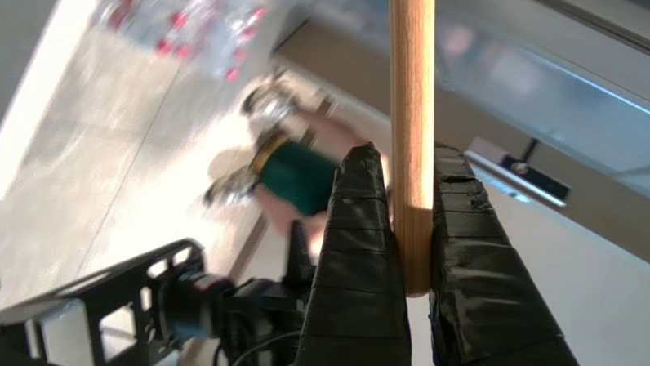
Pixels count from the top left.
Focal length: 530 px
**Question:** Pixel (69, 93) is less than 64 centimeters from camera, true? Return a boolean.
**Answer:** false

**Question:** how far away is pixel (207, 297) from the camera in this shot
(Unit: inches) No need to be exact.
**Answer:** 26 inches

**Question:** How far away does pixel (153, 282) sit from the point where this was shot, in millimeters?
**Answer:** 692 millimeters

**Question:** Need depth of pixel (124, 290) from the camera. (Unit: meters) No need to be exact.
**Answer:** 0.66 meters

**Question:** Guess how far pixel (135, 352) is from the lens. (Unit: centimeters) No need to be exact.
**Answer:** 67 centimeters

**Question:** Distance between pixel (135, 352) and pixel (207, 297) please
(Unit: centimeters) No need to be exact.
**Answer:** 12 centimeters

